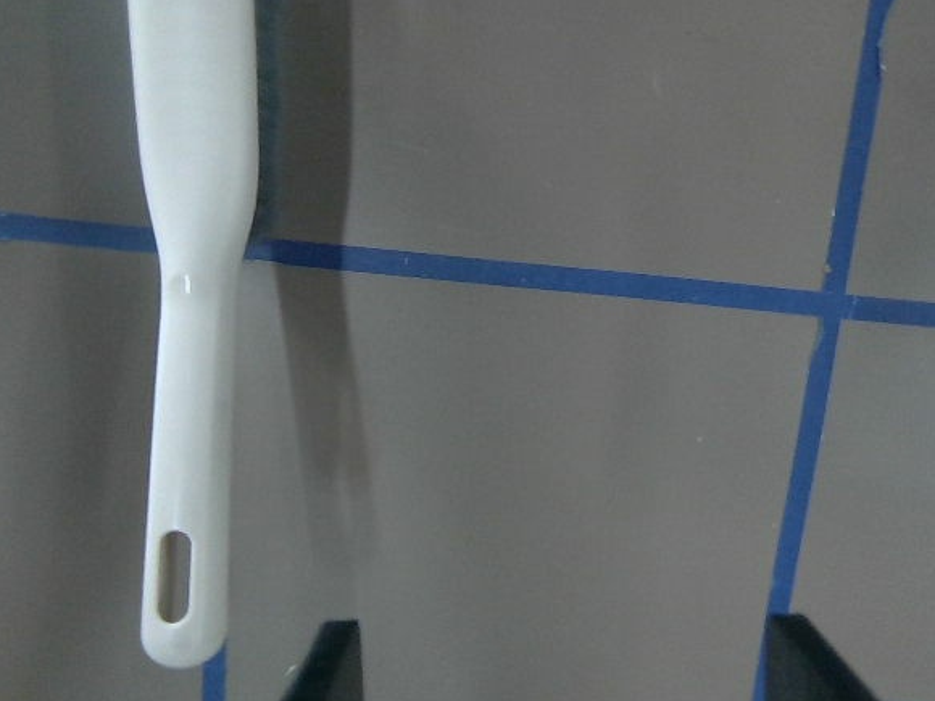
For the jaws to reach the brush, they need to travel 10.8 cm to the left, 15.4 cm up and 8.3 cm forward.
